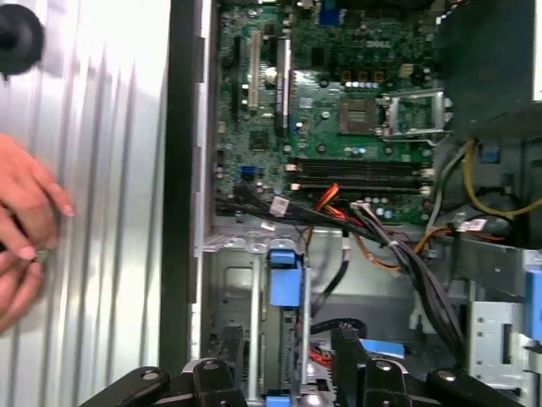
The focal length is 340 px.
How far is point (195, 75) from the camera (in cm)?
22.8
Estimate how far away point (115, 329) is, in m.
0.40
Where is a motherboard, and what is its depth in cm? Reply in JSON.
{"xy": [330, 93], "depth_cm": 37.9}
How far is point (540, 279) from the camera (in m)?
0.22
